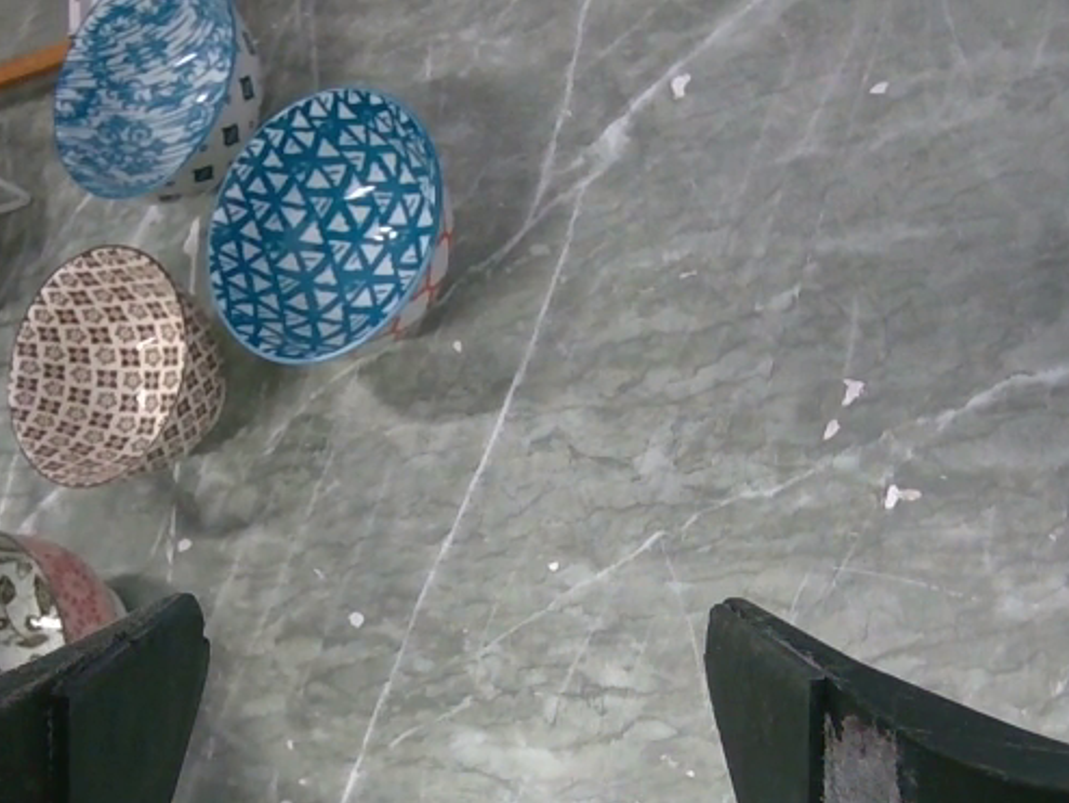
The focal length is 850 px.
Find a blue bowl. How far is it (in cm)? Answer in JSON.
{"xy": [332, 208], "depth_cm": 39.3}
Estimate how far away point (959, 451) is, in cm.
29.1
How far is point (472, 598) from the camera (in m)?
0.363
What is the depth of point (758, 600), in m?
0.314
